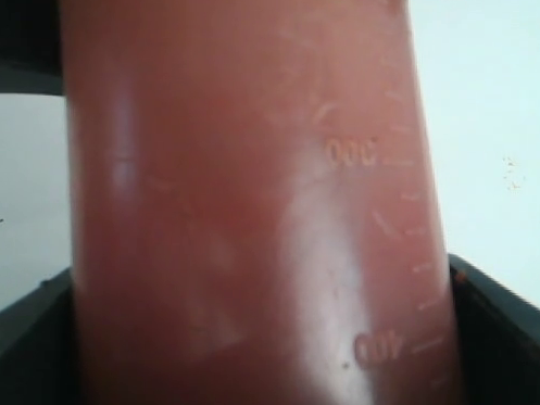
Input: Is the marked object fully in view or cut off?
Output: It is cut off at the top and bottom of the photo.
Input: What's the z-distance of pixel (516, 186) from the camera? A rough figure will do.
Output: ~28 cm.
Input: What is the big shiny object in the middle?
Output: It looks like a red plastic bottle or container with raised measuring marks.
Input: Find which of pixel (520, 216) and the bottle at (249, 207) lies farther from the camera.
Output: Pixel (520, 216).
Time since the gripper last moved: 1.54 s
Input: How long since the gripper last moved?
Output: 1.54 s
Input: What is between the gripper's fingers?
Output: A reddish plastic bottle or container appears to be between the dark fingers.
